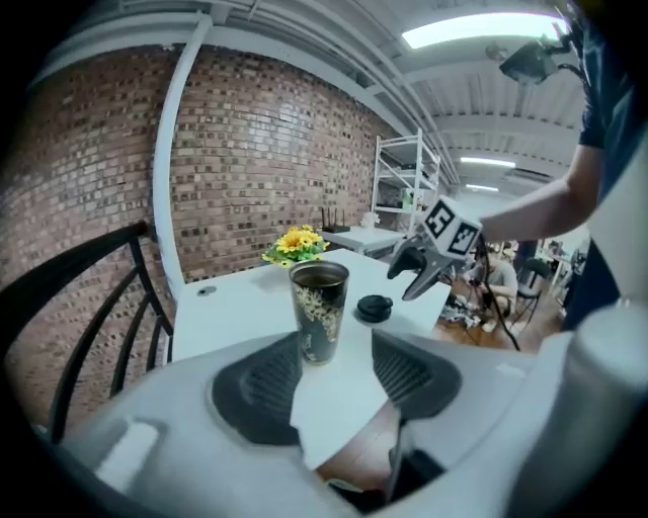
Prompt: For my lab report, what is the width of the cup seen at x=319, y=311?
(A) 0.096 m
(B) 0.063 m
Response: (B)

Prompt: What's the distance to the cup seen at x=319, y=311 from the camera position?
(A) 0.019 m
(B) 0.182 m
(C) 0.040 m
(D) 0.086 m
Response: (B)

